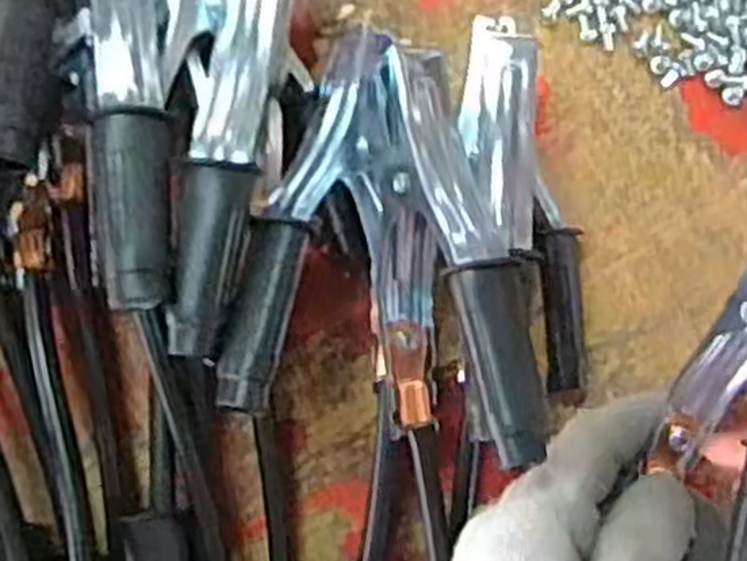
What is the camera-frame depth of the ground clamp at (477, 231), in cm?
33.3
